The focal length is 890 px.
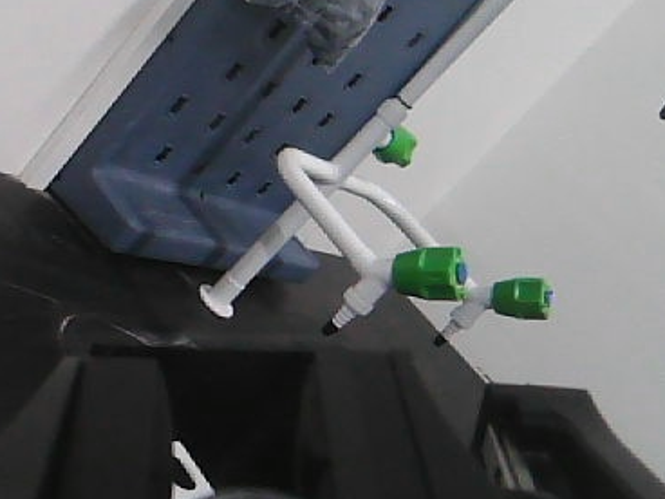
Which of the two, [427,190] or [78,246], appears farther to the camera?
[427,190]

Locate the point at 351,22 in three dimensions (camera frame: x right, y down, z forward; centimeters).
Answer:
(1.7, -21.0, 82.3)

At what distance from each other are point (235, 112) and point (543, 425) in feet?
2.32

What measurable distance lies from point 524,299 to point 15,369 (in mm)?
490

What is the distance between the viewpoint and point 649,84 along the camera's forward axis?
1.38 metres

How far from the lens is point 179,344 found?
81.7cm

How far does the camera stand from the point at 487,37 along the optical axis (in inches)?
48.37

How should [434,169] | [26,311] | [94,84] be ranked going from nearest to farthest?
[26,311] < [94,84] < [434,169]

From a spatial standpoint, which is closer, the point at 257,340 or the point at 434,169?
the point at 257,340

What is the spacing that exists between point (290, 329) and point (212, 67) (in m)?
0.33

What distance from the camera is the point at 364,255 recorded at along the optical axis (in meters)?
0.73

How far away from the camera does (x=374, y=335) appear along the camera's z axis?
1263mm

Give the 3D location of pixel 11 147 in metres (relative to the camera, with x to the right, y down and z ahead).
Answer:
(-0.295, -0.093, 0.790)

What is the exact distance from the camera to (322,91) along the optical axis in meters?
1.00

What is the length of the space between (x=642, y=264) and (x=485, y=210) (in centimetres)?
24.8

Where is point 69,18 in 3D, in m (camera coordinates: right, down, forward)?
(-0.221, -0.194, 0.722)

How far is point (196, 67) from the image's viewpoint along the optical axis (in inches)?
32.72

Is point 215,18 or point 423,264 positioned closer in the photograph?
point 423,264

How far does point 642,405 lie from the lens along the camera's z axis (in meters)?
1.35

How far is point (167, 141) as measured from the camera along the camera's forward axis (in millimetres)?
886

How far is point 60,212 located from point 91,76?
0.13 metres

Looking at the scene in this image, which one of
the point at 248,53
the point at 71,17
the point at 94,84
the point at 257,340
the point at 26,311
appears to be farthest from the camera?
the point at 257,340

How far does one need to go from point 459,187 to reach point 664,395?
430 mm
